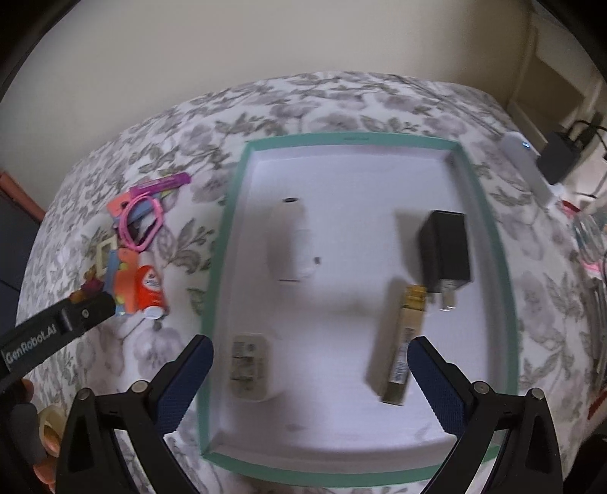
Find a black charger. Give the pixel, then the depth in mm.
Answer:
(445,247), 137 mm

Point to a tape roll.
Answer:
(49,423)

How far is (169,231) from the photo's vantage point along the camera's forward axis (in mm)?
237

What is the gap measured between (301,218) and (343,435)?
0.159m

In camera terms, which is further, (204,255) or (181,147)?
(181,147)

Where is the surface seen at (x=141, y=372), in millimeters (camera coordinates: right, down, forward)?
(-163, 119, 168)

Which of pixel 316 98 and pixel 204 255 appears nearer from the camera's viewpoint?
pixel 204 255

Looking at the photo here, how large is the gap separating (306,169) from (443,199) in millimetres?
143

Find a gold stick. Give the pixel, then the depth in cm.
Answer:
[401,342], 13.2 cm

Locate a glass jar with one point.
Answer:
(594, 236)

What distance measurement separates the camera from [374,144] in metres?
0.225

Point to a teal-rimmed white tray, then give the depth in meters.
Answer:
(224, 236), 0.190 meters

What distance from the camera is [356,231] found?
197 millimetres

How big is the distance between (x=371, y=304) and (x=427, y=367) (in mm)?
90

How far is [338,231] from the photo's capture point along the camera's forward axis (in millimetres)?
200

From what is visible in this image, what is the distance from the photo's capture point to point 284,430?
134 mm

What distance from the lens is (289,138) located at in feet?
0.753

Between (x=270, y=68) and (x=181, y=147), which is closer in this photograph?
(x=181, y=147)

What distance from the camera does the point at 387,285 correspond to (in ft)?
0.566

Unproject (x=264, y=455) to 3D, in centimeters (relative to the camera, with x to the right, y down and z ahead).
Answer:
(-3.2, 15.7, 12.5)

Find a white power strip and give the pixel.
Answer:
(525, 159)

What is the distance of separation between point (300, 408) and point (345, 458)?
54mm

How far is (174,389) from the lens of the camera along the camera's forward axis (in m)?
0.062
